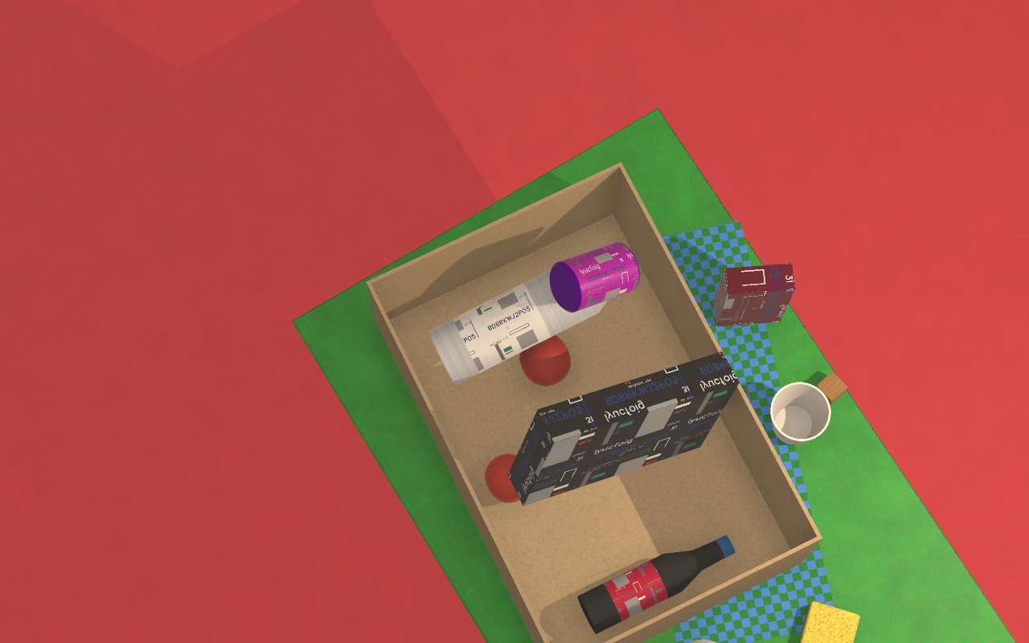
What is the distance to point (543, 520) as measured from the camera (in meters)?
3.116

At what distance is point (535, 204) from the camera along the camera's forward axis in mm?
3014

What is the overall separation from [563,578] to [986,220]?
4.179 ft

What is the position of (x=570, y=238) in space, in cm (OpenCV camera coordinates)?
(8.4, -12.6, 322.8)

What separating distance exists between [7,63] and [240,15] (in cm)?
44.4

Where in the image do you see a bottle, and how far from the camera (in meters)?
[649,583], 3.032 meters

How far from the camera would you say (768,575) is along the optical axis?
303.6 cm

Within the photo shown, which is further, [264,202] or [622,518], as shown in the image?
[264,202]

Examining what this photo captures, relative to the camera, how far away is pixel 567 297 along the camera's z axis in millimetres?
2986

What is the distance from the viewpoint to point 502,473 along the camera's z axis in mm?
3063

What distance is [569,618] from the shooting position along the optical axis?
307.9cm

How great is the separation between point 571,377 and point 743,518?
1.071 ft

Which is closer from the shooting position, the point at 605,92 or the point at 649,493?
the point at 649,493

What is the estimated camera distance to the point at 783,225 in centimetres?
391.7

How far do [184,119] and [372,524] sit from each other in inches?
33.15

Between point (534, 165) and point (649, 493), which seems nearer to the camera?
point (649, 493)

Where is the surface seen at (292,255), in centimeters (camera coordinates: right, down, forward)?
(-40.6, -12.0, 390.2)

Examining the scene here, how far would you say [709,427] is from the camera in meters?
3.037
